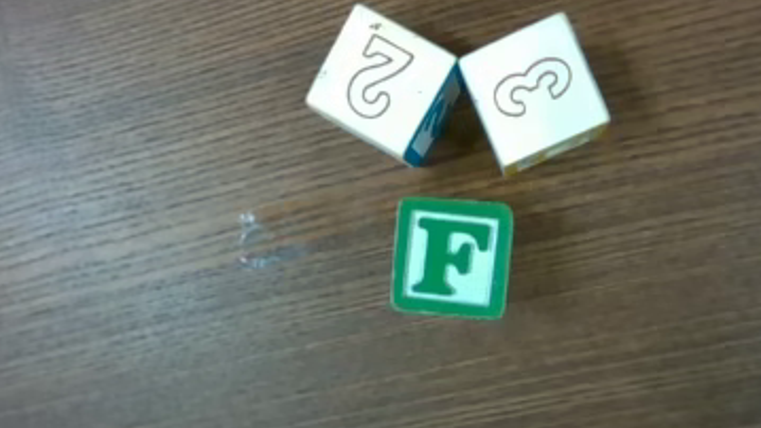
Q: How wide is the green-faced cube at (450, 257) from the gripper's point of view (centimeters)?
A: Just about 2.9 centimetres.
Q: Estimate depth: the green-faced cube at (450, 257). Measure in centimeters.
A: Approximately 17.6 centimetres.
